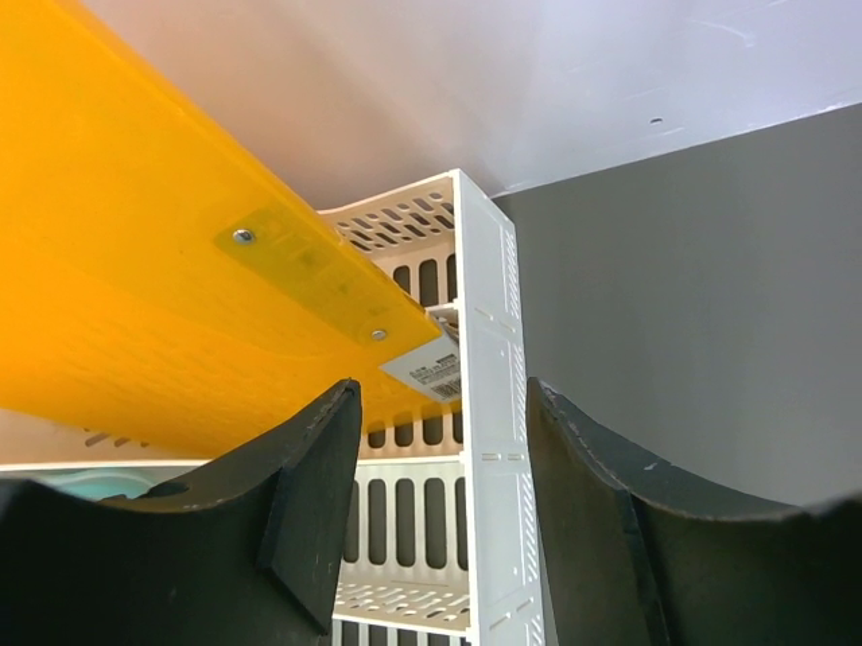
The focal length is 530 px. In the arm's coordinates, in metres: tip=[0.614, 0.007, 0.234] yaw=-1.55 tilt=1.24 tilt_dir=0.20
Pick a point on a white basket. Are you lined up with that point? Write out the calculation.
White basket: at (453, 579)
Where the gripper would land, going straight down: (598, 449)
Error right in the image ≈ -0.100 m
Error up in the image ≈ -0.077 m
Image right, in the arm's axes = (cos(yaw), sin(yaw)) = (cos(-1.55), sin(-1.55)) = (0.021, -1.000)
Image up, in the arm's axes = (-sin(yaw), cos(yaw)) = (1.000, 0.021)
Move = error right * image right + error up * image up = -0.100 * (0.021, -1.000) + (-0.077) * (1.000, 0.021) = (-0.079, 0.098) m
Goal = tip + move = (0.614, 0.007) + (-0.079, 0.098) = (0.535, 0.105) m
Distance to move = sqrt((-0.079)^2 + 0.098^2) = 0.126 m
Lined up (within 0.02 m)? 0.126 >= 0.02, so no
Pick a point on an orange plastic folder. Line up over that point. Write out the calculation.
Orange plastic folder: at (183, 303)
Where the gripper would land, going straight down: (598, 449)
Error right in the image ≈ -0.144 m
Error up in the image ≈ 0.058 m
Image right, in the arm's axes = (cos(yaw), sin(yaw)) = (cos(-1.55), sin(-1.55)) = (0.021, -1.000)
Image up, in the arm's axes = (-sin(yaw), cos(yaw)) = (1.000, 0.021)
Move = error right * image right + error up * image up = -0.144 * (0.021, -1.000) + 0.058 * (1.000, 0.021) = (0.055, 0.145) m
Goal = tip + move = (0.614, 0.007) + (0.055, 0.145) = (0.669, 0.152) m
Distance to move = sqrt(0.055^2 + 0.145^2) = 0.155 m
Already lined up (within 0.02 m)? 0.155 >= 0.02, so no
